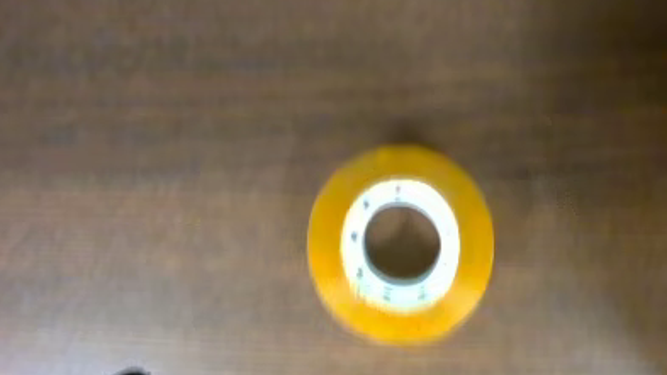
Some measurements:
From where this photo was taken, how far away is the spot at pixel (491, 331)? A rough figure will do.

17 cm

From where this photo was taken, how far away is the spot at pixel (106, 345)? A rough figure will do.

19 cm

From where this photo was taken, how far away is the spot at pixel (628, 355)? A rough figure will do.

16 cm

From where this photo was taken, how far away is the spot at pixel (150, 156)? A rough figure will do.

19 cm

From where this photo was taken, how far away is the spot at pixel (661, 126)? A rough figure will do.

16 cm

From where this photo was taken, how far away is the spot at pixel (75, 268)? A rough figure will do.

20 cm

